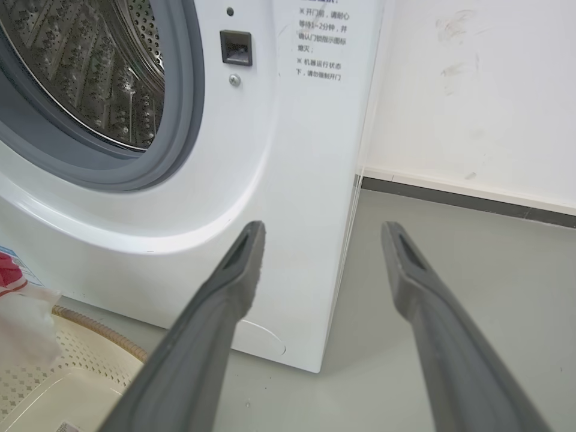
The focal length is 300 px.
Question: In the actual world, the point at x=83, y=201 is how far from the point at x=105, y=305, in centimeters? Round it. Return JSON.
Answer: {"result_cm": 24}

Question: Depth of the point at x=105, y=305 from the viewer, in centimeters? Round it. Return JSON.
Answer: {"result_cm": 55}

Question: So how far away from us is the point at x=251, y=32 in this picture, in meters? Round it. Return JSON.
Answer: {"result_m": 0.21}

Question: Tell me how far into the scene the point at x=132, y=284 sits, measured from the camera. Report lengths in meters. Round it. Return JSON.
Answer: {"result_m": 0.46}

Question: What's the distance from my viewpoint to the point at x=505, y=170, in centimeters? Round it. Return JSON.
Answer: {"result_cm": 74}

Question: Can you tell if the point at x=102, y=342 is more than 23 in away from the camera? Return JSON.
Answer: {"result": false}

